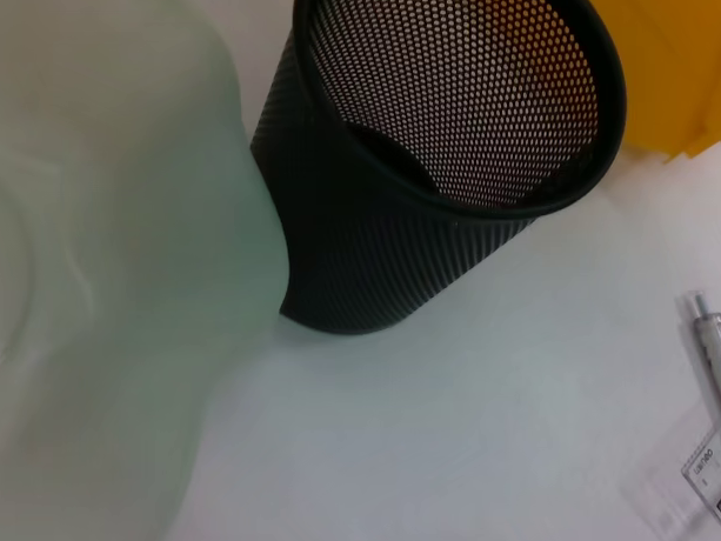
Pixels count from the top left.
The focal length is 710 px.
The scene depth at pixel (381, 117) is 257 mm.
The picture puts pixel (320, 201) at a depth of 178 mm.
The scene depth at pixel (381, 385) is 245 mm.
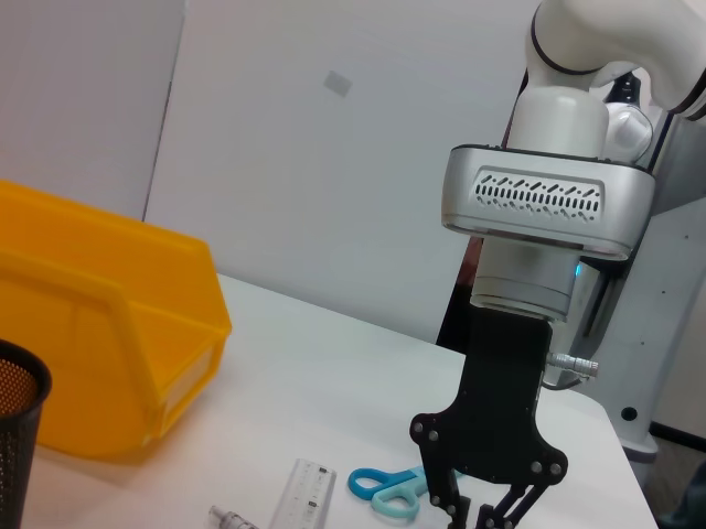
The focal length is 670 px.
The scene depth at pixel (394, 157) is 804 mm.
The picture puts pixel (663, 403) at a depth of 2869 mm.
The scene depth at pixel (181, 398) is 445 mm.
